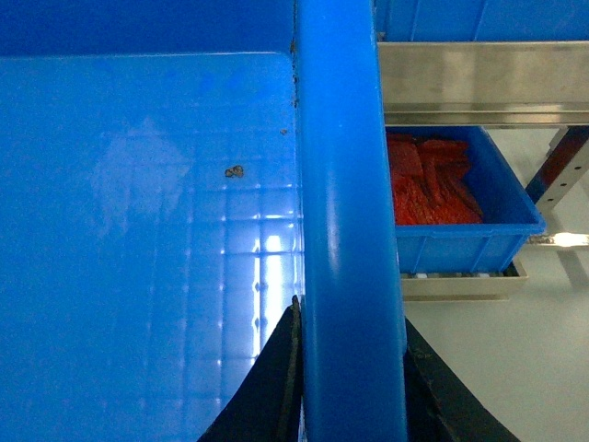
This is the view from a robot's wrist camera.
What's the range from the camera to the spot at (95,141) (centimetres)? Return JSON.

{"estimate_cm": 25.4}

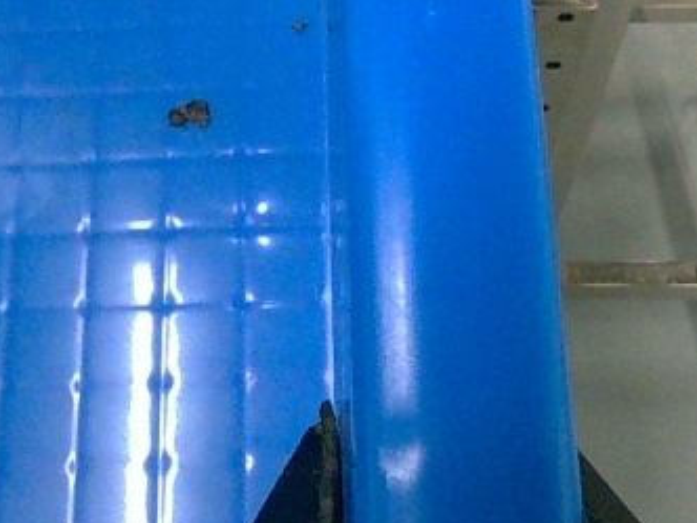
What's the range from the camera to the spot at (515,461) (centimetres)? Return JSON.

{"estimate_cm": 6.8}

